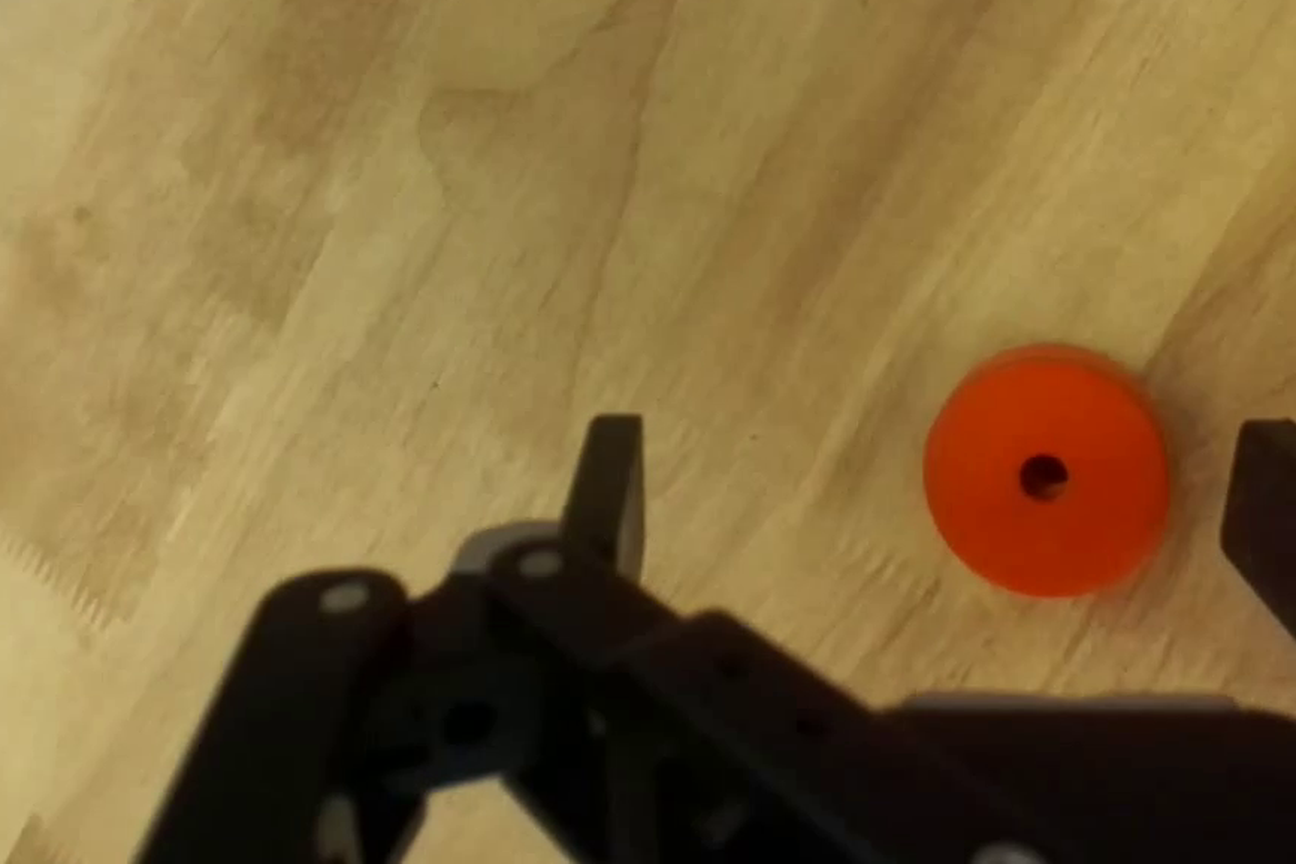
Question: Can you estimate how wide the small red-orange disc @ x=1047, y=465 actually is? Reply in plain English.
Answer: 3.6 cm

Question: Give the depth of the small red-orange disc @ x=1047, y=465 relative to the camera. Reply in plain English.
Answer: Depth: 17.5 cm.

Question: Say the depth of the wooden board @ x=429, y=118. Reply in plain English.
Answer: 22.5 cm from the camera.

